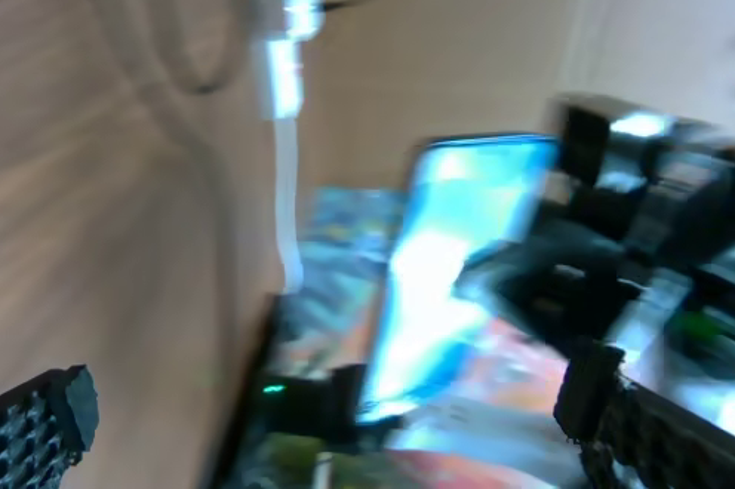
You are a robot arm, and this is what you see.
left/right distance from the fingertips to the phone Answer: Right by 7.2 centimeters
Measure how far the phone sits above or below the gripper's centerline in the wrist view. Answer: Up by 0.1 centimeters
